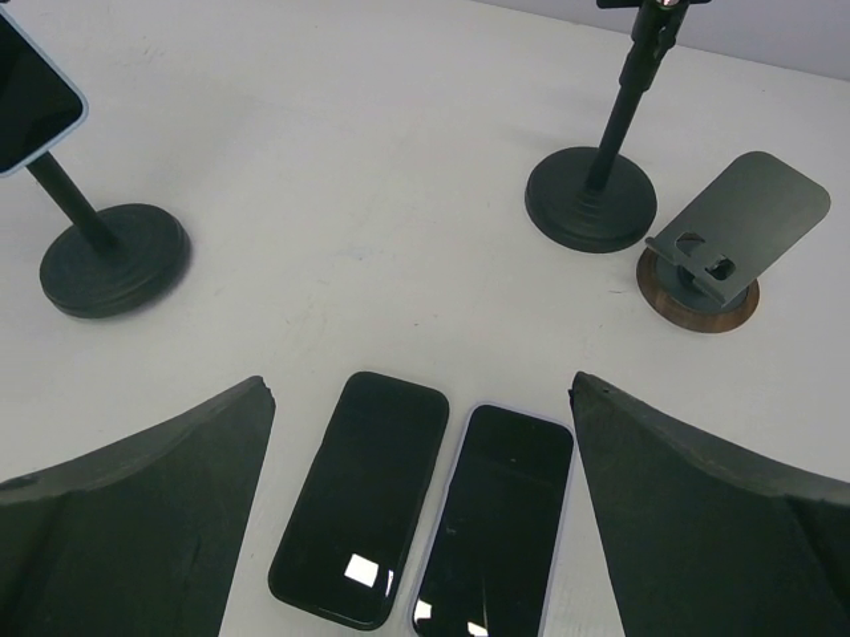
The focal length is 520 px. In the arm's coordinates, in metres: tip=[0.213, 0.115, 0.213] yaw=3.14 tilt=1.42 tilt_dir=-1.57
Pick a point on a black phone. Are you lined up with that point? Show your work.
Black phone: pixel (340, 558)
Going straight down, the gripper lands at: (427, 519)
Error right in the image ≈ -0.051 m
Error up in the image ≈ -0.023 m
Image right, in the arm's axes = (cos(yaw), sin(yaw)) = (cos(3.14), sin(3.14)) = (-1.000, 0.002)
Image up, in the arm's axes = (-sin(yaw), cos(yaw)) = (-0.002, -1.000)
Move = error right · image right + error up · image up = -0.051 · (-1.000, 0.002) + (-0.023) · (-0.002, -1.000) = (0.051, 0.023) m
Target = tip + move = (0.213, 0.115) + (0.051, 0.023) = (0.264, 0.138) m
Length of the move = √(0.051² + 0.023²) = 0.056 m
Lined up (within 0.02 m)? 0.056 ≥ 0.02, so no
